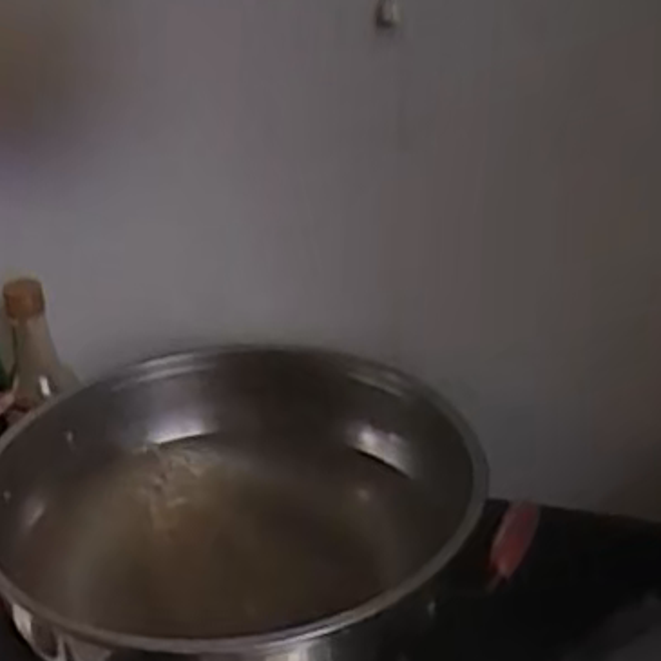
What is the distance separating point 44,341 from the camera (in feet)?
2.781

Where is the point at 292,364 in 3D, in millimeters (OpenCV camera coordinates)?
(-28, 25, 824)

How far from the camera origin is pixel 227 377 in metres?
0.835

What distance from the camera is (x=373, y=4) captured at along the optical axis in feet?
2.419

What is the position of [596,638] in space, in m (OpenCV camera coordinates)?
(0.187, 0.217, 0.809)

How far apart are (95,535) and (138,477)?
60mm

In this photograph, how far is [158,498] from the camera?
817 millimetres

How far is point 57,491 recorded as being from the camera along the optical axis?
0.776 m

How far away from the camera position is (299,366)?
82.3 centimetres

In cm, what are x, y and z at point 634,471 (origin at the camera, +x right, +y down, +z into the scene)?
(30.1, 14.2, 116.4)

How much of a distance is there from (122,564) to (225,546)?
7.3cm

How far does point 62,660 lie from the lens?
0.695 m

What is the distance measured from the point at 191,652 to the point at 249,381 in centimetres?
25.5

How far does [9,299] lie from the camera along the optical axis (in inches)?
32.43

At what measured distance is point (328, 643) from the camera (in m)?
0.644

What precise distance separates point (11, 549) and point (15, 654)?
183mm

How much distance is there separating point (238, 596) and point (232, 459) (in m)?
0.108

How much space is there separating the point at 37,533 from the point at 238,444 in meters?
0.167
